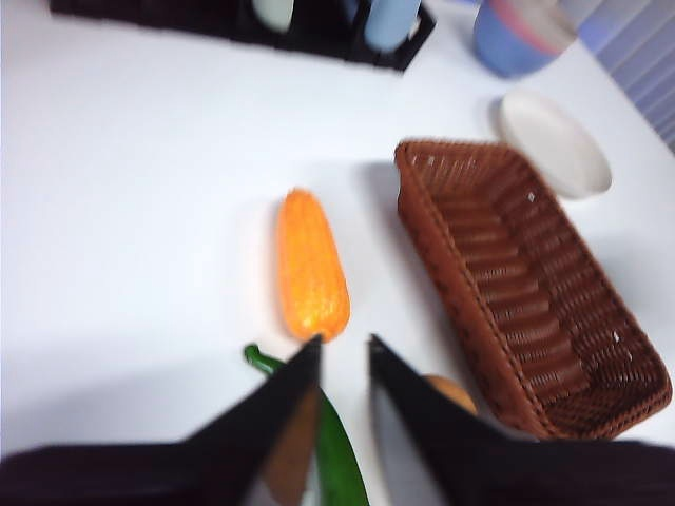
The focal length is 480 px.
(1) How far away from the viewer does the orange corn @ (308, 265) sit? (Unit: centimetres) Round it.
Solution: Maybe 34 centimetres.
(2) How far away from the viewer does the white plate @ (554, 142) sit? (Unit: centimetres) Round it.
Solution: 73 centimetres or so.
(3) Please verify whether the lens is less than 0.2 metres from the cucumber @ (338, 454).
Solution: No.
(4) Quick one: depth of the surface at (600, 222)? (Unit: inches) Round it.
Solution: Estimated at 26 inches.
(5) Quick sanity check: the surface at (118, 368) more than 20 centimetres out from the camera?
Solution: Yes.
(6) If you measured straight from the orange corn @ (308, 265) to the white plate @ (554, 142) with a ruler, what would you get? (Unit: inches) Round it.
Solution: The distance is about 22 inches.
